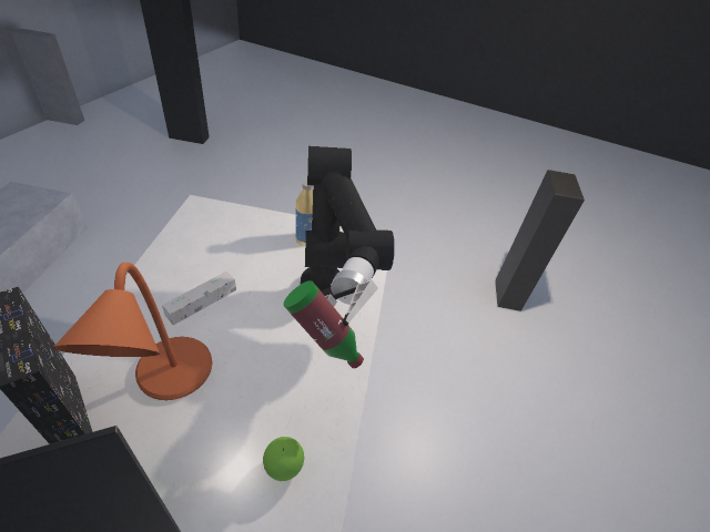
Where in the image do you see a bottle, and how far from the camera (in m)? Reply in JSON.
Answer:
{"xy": [323, 323], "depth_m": 0.770}

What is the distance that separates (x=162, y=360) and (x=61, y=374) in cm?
20.7

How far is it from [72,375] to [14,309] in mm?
260

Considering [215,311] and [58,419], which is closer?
[58,419]

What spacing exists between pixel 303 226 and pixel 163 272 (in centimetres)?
40.4

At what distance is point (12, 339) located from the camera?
26.49 inches

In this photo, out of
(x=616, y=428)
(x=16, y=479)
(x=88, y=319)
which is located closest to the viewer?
(x=16, y=479)

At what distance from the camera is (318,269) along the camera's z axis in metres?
1.11

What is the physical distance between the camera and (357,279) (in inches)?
34.33

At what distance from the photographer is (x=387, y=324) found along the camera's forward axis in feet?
6.44

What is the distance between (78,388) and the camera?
2.998 ft

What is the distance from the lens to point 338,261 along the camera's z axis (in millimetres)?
1079

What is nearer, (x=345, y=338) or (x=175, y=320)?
(x=345, y=338)

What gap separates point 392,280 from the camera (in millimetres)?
2161

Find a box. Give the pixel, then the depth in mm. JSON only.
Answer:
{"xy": [38, 372], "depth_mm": 641}

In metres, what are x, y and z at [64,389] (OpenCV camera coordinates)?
(-0.514, 0.219, 0.771)

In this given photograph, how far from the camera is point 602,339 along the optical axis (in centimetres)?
202.7

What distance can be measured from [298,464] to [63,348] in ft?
1.46

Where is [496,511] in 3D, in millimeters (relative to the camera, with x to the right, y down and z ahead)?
(469, 814, 1442)
